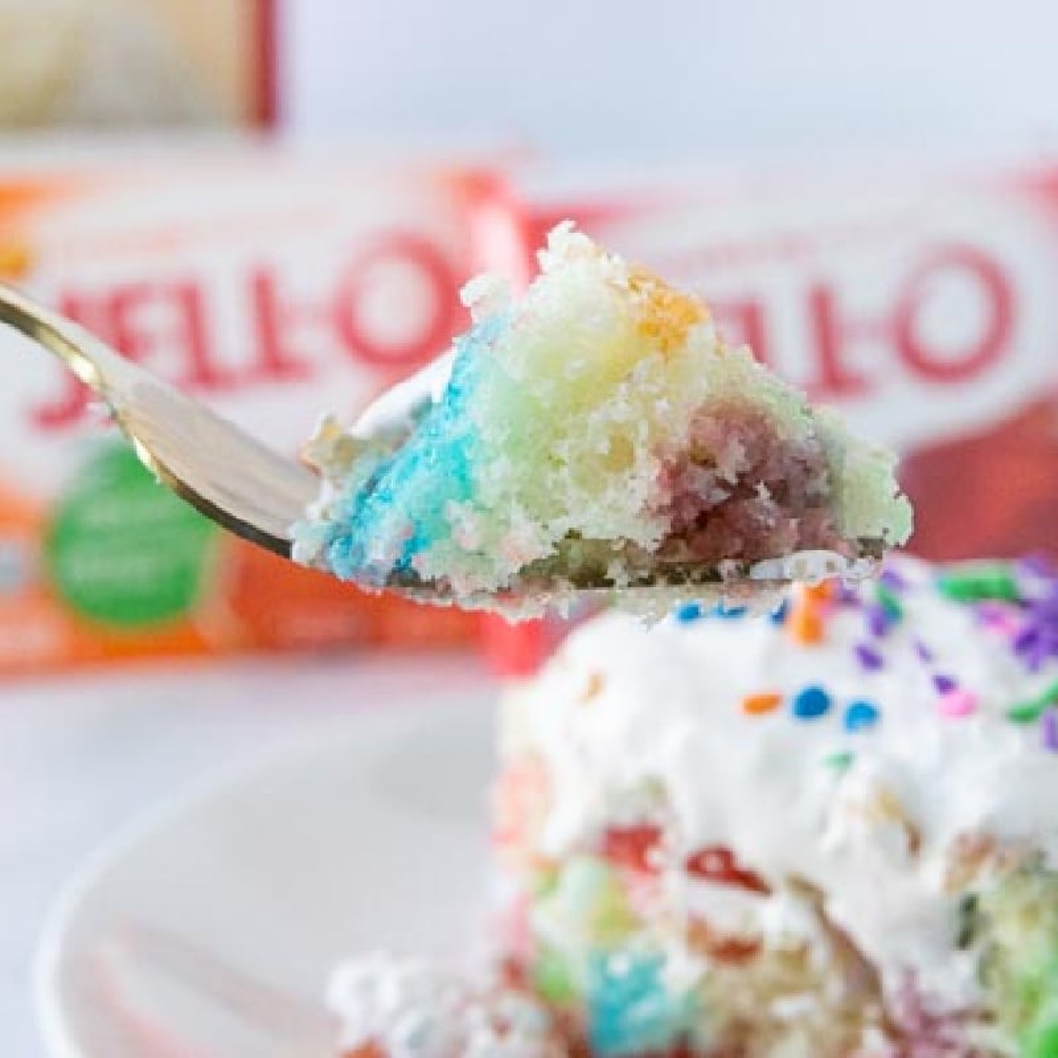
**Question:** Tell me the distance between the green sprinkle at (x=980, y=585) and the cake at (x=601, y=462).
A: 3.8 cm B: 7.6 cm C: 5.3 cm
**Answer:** B

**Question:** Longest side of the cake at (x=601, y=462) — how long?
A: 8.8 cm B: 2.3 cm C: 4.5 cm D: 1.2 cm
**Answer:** C

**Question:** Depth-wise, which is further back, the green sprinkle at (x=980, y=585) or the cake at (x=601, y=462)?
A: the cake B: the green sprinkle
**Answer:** B

